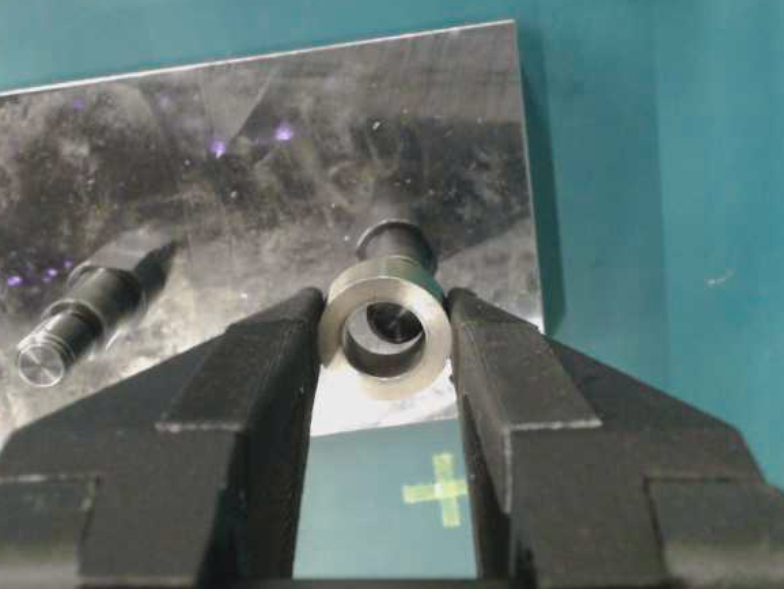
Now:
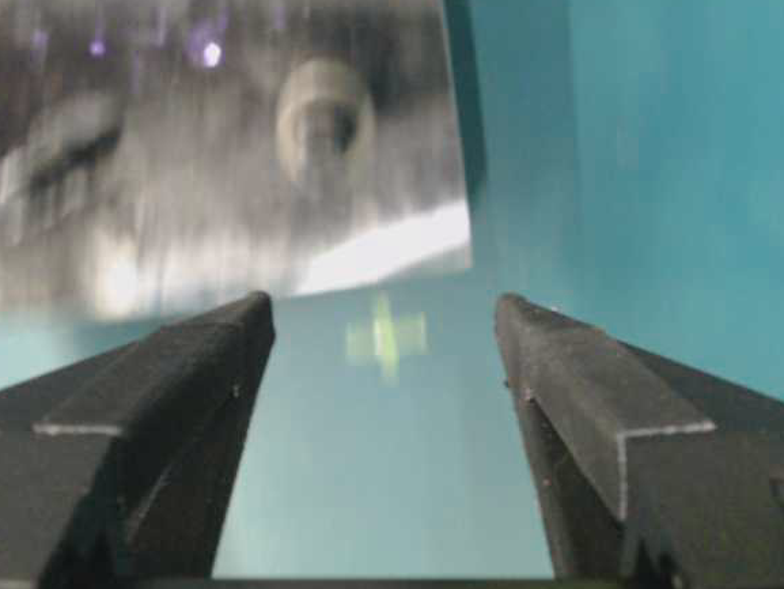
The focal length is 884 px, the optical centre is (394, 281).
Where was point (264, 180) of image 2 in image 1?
hidden
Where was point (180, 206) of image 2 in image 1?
hidden
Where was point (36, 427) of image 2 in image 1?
on the gripper
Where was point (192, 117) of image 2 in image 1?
[247, 233]
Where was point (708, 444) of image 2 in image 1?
on the gripper
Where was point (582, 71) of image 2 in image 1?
[673, 189]
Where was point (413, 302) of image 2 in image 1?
hidden
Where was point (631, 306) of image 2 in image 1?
hidden
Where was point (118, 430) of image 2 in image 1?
on the gripper
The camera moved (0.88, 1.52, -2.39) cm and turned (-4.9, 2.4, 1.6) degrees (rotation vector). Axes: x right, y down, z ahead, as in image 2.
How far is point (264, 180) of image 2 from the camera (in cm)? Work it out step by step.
In image 1: hidden, so can't triangulate
Estimated depth ≈ 25.0 cm
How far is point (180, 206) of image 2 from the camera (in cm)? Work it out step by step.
In image 1: hidden, so can't triangulate
Estimated depth ≈ 25.2 cm
